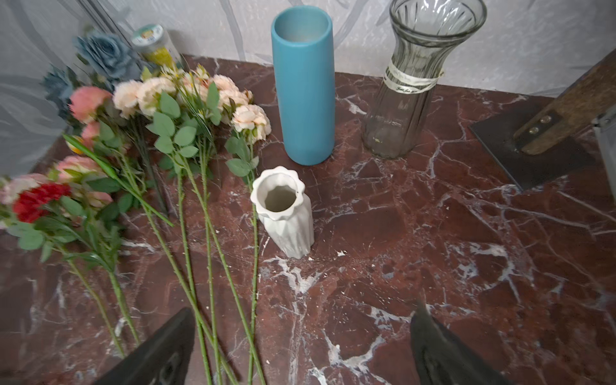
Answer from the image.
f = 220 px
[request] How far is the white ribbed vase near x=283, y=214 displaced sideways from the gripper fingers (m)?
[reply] Left: 0.018 m
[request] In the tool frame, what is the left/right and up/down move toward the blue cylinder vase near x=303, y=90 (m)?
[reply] Right: 0.001 m; up: 0.075 m
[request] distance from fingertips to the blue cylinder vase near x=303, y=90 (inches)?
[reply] Approximately 10.1 in
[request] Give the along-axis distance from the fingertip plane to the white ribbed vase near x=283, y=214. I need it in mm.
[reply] Approximately 105 mm
